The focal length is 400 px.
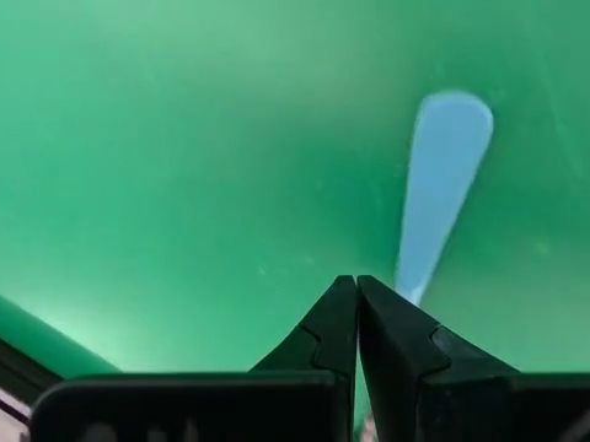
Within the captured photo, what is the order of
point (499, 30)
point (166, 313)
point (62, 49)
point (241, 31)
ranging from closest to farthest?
point (499, 30) < point (241, 31) < point (62, 49) < point (166, 313)

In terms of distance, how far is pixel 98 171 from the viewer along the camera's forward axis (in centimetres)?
14.0

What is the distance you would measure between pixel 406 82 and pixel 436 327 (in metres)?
0.06

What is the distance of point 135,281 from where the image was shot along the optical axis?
151 mm

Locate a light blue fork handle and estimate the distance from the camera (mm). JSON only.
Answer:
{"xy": [440, 184], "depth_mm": 101}

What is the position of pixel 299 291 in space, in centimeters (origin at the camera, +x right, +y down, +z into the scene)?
(0.2, 2.3, 12.8)

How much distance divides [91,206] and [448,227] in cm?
12.2

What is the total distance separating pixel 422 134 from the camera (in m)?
0.10

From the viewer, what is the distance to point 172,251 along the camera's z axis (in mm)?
140

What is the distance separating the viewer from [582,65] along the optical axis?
0.273 feet

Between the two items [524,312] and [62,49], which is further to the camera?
[62,49]

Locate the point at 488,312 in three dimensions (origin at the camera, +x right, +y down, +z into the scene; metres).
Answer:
(0.054, 0.026, 0.108)

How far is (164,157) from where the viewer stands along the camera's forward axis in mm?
129

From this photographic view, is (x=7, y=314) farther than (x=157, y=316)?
Yes

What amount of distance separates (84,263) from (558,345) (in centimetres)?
16.4

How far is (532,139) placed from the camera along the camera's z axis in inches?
3.58

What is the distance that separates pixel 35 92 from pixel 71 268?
0.07 metres

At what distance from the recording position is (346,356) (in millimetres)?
63
